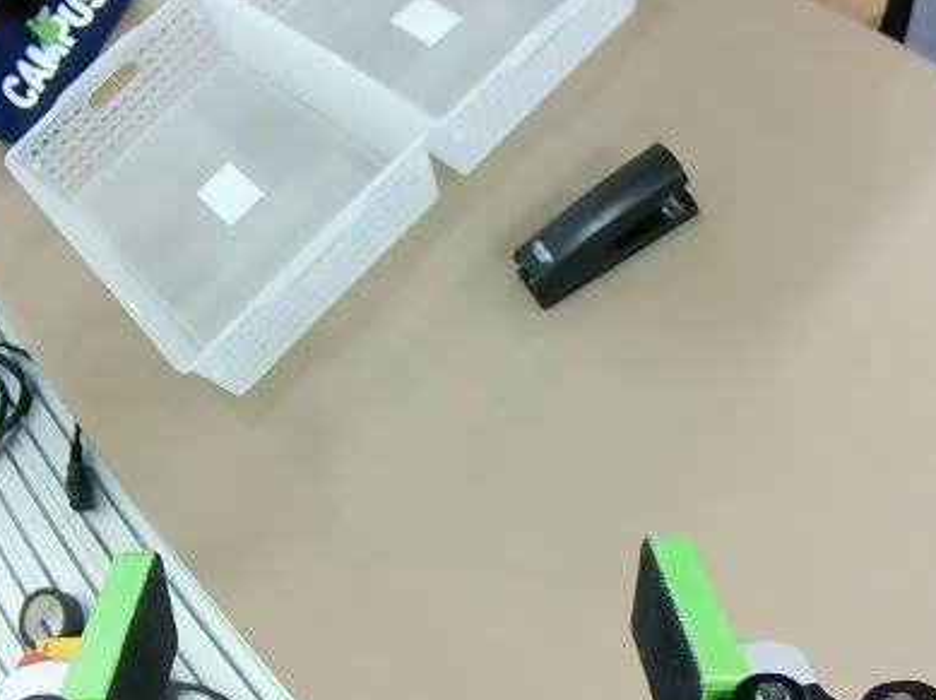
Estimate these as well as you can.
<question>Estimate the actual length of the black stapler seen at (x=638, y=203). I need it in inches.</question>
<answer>4.6 inches</answer>
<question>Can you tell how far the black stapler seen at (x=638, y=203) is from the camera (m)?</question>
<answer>0.492 meters</answer>
